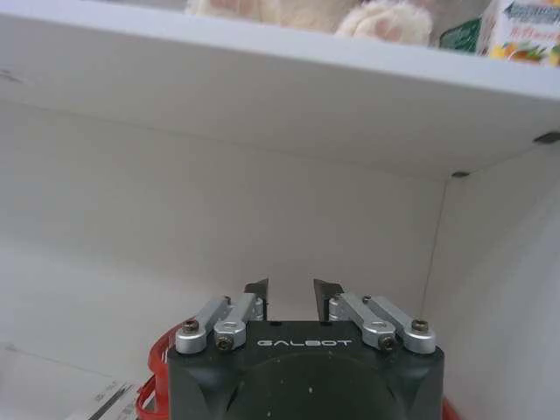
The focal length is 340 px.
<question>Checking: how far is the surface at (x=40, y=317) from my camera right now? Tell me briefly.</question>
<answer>The depth is 42 centimeters.</answer>
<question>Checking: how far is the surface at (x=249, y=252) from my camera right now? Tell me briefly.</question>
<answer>The depth is 39 centimeters.</answer>
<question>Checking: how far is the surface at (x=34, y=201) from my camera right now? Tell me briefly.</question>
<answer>The depth is 42 centimeters.</answer>
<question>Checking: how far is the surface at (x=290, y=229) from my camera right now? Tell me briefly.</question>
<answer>The depth is 38 centimeters.</answer>
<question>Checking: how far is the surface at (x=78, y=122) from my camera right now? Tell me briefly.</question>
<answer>The depth is 41 centimeters.</answer>
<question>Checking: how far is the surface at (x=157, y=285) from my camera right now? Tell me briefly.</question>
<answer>The depth is 40 centimeters.</answer>
